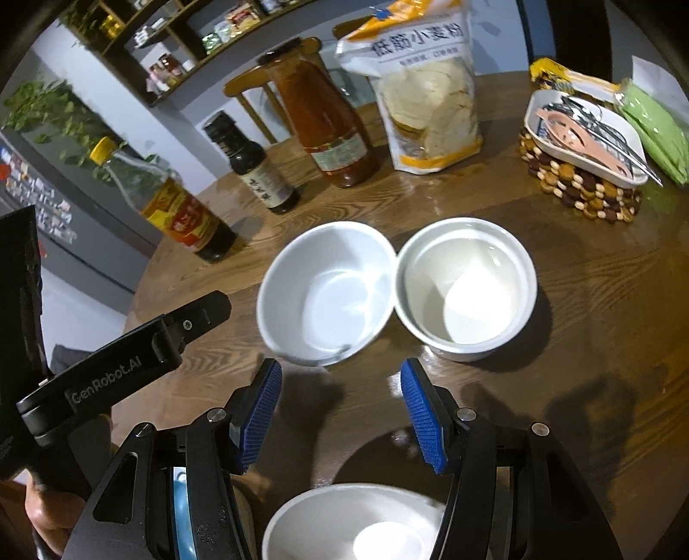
1. does the wide bowl seen at (x=327, y=293) sit closer to the lens than the deep bowl seen at (x=468, y=285) does
(yes/no)
no
2. What's the z-distance of pixel (x=376, y=471) from the camera? (Unit: centimetres)
That's 16.1 cm.
3. distance from camera to pixel (x=539, y=310)? (Unit: centimetres)
Somewhere near 15.9 cm.
4. Depth estimate for pixel (x=410, y=284), please. (Unit: centimetres)
Looks like 15.8 cm.
5. From this vantage point, how far off is pixel (x=139, y=234)? (Unit: centimetres)
95.1 cm from the camera.
